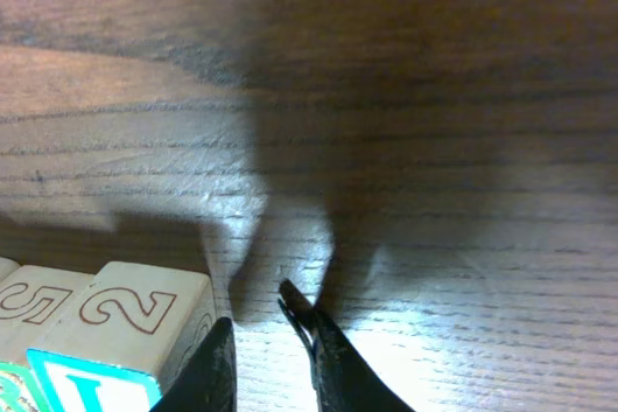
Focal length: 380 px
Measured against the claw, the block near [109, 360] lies left.
